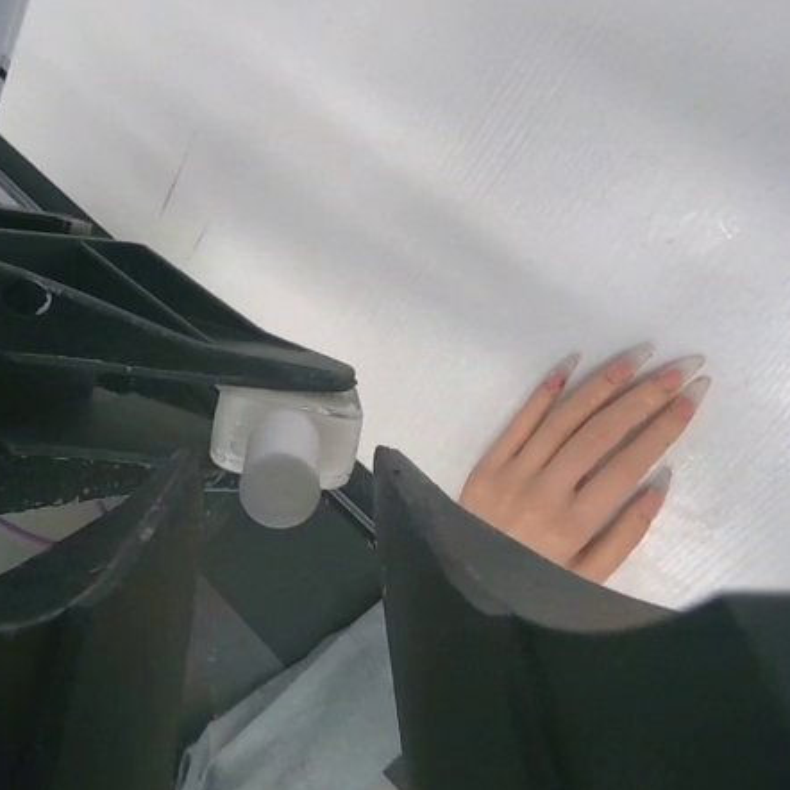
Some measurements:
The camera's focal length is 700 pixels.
| the nails at x=669, y=379 separation from fingertips (inches) | 10.5 |
| end effector tip to the white cap at x=279, y=488 distance (inches) | 0.5 |
